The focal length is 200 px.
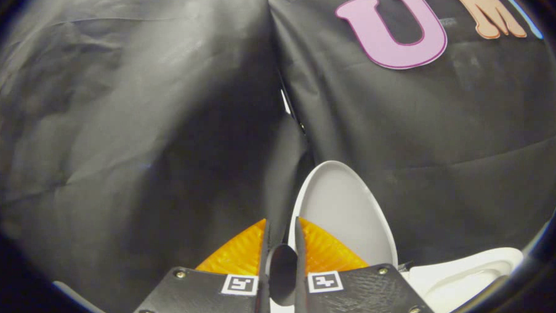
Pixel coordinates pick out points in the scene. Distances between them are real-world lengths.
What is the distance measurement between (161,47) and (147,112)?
7.36 inches

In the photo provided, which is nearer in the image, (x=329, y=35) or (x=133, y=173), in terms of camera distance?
(x=133, y=173)

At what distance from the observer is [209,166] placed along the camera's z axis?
0.34 m

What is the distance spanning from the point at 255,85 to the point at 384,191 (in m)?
0.53

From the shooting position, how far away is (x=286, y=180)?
0.46m

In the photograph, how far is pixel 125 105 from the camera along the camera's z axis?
0.26 meters

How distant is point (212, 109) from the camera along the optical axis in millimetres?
356

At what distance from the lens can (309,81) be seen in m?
0.54

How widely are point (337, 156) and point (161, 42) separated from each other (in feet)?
1.86

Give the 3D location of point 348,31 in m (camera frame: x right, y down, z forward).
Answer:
(0.228, -0.461, 0.506)

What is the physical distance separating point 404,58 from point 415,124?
0.23 m

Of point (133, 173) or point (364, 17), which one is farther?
point (364, 17)

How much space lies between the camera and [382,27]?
0.43 meters

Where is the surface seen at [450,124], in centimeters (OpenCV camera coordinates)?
(48.7, -9.4, 40.8)

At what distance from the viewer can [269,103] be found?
50.7cm

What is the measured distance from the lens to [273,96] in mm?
524

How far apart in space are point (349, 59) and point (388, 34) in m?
0.17

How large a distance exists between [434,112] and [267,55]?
20.36 inches

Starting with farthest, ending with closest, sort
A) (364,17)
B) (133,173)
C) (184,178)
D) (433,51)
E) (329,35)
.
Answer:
(329,35), (364,17), (433,51), (184,178), (133,173)

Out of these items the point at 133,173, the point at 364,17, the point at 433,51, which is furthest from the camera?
the point at 364,17

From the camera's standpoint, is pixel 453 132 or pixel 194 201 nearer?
pixel 194 201

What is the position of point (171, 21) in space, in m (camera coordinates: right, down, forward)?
(-0.270, -0.376, 0.335)

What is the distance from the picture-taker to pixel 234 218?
0.36 meters
